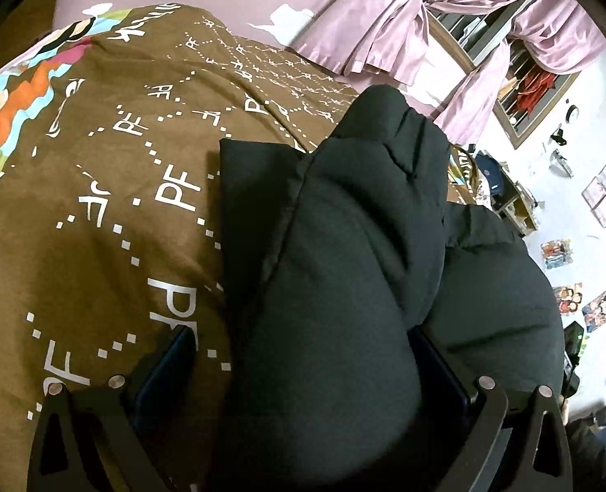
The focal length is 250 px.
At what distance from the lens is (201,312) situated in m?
0.109

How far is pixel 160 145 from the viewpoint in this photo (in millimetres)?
155

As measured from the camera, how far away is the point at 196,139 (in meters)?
0.175

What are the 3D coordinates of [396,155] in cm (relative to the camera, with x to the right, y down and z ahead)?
(4.9, -4.8, 11.9)

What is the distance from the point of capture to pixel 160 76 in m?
0.219

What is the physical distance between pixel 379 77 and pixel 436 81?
1.031 ft

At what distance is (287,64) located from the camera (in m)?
0.593

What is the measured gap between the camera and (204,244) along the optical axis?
0.424 ft

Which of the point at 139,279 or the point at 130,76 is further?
the point at 130,76

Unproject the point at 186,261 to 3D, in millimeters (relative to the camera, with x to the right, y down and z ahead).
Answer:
(-59, 8, 118)

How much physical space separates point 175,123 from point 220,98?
67 millimetres

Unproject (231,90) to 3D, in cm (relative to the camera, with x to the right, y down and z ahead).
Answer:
(-7.5, -16.6, 22.2)

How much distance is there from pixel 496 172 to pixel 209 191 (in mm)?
1598

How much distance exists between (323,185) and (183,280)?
8.1cm

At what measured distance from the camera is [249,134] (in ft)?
0.691

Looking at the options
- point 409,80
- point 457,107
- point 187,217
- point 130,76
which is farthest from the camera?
point 457,107

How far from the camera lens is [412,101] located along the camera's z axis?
960 mm

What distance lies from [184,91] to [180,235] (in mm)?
193

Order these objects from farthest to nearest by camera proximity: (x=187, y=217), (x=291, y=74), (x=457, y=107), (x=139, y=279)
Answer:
1. (x=457, y=107)
2. (x=291, y=74)
3. (x=187, y=217)
4. (x=139, y=279)

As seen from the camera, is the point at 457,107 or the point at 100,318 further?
the point at 457,107

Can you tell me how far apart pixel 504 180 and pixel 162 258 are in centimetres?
167.4

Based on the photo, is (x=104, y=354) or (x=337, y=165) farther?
(x=337, y=165)

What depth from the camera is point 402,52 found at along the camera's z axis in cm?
69.2
